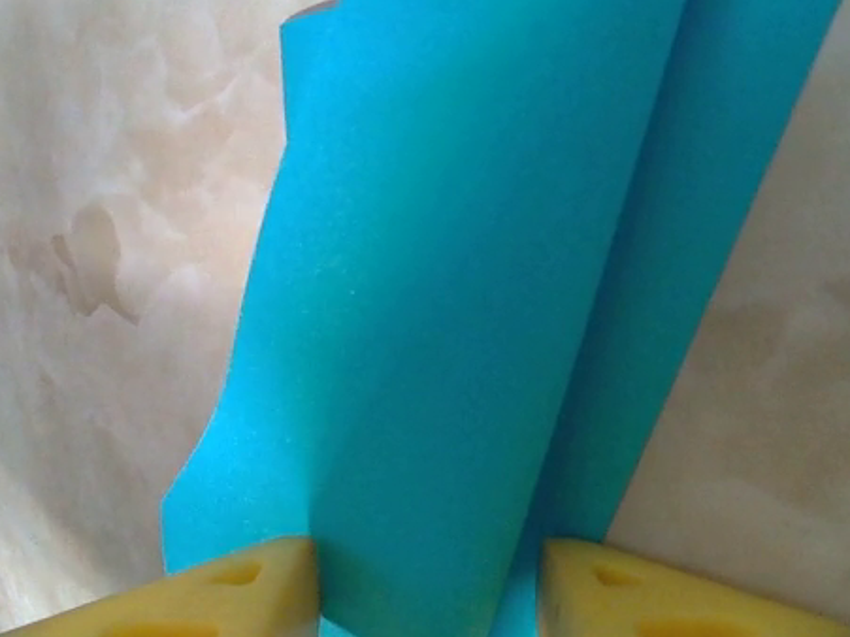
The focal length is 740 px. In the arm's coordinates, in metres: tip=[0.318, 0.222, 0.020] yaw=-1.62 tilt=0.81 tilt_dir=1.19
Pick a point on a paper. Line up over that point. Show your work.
Paper: pixel (545, 89)
Spot straight below the gripper: (435, 574)
Error right in the image: about 0.016 m
Error up in the image: about 0.059 m
Image right, in the arm's axes = (cos(yaw), sin(yaw)) = (cos(-1.62), sin(-1.62)) = (-0.049, -0.999)
Image up, in the arm's axes = (-sin(yaw), cos(yaw)) = (0.999, -0.049)
Move = error right * image right + error up * image up = 0.016 * (-0.049, -0.999) + 0.059 * (0.999, -0.049) = (0.058, -0.019) m
Target = tip + move = (0.318, 0.222) + (0.058, -0.019) = (0.376, 0.203) m
Length of the move = sqrt(0.058^2 + (-0.019)^2) = 0.061 m
Lined up before the move (within 0.02 m)? 0.061 >= 0.02, so no
